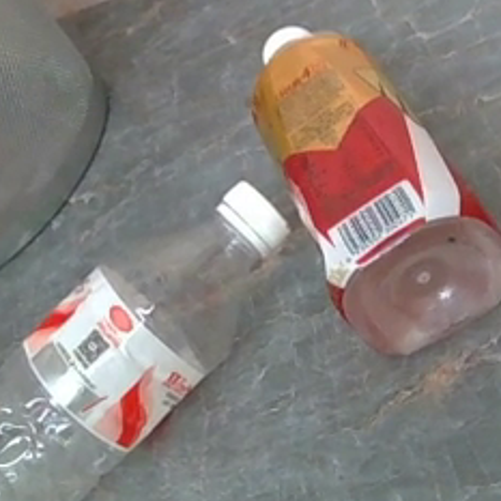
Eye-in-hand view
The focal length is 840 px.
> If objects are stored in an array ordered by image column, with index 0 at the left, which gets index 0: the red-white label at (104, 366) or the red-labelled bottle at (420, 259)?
the red-white label
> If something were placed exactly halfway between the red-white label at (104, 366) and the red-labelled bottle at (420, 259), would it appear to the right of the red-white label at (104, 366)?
yes
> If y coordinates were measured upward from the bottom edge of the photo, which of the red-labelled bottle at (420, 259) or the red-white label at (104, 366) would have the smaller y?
the red-white label
